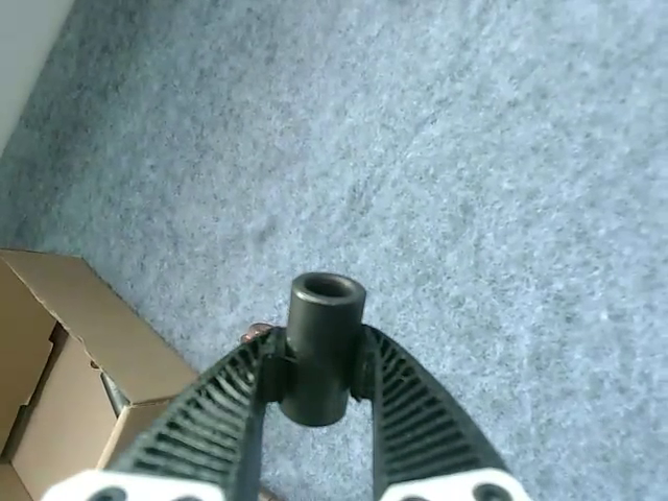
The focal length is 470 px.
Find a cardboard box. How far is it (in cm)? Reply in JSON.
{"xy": [56, 352], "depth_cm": 31.2}
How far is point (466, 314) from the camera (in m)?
0.188
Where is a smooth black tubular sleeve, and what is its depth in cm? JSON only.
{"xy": [324, 331], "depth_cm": 11.1}
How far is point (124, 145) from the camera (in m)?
0.306
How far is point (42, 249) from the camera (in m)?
0.338
